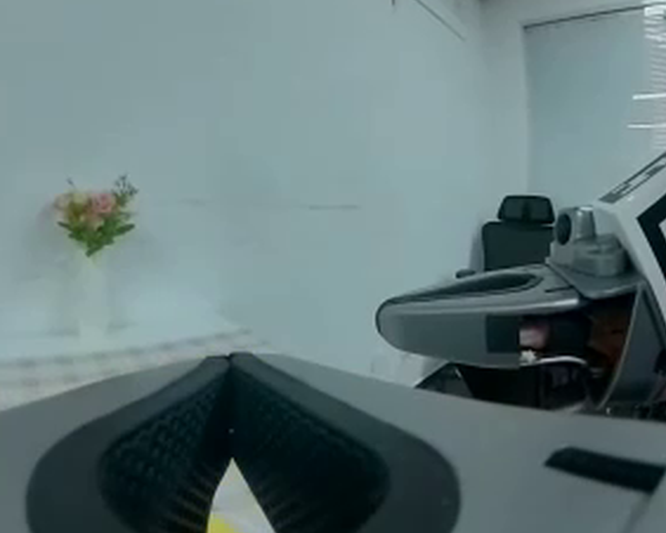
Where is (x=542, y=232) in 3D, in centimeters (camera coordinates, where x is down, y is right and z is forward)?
(-13.6, 108.9, 185.2)

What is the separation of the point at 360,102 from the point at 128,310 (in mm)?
1064

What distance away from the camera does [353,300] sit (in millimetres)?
1427

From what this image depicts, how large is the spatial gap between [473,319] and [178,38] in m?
0.91

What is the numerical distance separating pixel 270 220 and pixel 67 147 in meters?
0.61

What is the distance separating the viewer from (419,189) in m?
1.64

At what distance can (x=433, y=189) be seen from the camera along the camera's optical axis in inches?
67.96

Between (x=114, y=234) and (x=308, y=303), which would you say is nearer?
(x=114, y=234)

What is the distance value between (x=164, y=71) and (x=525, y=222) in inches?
74.04

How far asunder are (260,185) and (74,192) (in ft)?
1.78

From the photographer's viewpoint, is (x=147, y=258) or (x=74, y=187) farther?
(x=147, y=258)

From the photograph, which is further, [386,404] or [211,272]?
[211,272]

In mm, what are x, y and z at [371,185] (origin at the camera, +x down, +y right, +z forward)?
(-309, 157, 1385)

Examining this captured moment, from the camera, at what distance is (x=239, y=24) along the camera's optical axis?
2.729 feet

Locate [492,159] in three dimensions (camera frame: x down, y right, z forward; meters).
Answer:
(-0.651, 1.065, 2.296)

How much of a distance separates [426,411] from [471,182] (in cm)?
219.8

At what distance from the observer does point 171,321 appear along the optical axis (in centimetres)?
86.4

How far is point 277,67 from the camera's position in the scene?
962mm

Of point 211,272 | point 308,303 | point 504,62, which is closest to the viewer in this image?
point 211,272

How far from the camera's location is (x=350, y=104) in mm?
1226

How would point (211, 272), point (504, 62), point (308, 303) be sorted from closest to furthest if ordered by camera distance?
point (211, 272)
point (308, 303)
point (504, 62)

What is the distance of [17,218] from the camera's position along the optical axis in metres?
0.54

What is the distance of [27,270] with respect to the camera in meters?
0.58
